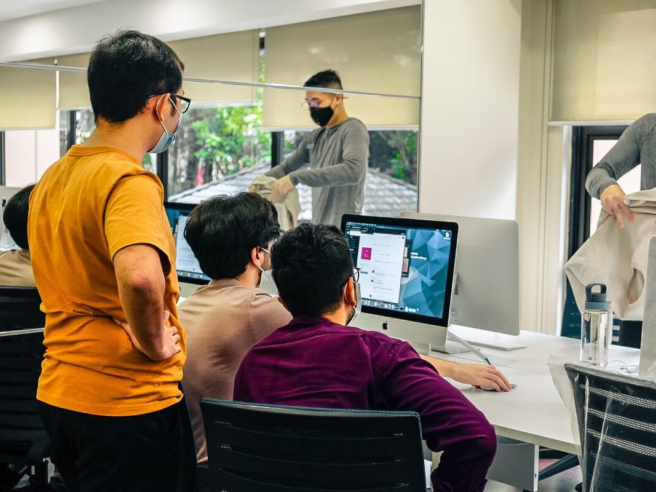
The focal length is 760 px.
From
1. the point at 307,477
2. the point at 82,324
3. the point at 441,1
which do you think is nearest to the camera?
the point at 307,477

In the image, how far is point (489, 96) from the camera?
414 centimetres

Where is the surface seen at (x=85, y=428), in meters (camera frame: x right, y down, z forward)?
(-0.47, 0.35, 1.46)

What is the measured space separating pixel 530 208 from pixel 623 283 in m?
2.05

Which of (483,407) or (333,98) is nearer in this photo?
(483,407)

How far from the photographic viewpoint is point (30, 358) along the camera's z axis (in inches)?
89.0

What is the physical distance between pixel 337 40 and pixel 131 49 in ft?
7.31

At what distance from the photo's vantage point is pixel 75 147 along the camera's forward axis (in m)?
1.50

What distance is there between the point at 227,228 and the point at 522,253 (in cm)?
301

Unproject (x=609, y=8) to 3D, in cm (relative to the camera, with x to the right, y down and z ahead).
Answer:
(152, -128, 408)

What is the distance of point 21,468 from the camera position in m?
2.68

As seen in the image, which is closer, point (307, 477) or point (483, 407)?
point (307, 477)

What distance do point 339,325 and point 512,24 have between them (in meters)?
3.24

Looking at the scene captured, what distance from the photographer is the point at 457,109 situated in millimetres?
4000

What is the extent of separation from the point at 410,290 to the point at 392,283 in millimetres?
78

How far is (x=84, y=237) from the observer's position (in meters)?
1.42

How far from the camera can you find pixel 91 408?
1446mm

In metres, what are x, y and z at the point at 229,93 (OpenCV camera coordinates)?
(-0.41, -0.64, 3.17)

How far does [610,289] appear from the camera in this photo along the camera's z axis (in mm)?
2521

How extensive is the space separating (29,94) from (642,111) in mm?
3025

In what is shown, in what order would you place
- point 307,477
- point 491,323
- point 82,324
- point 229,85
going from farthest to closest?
point 229,85 → point 491,323 → point 82,324 → point 307,477

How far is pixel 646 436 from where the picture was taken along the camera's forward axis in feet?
3.83

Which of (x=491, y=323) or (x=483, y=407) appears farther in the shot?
(x=491, y=323)
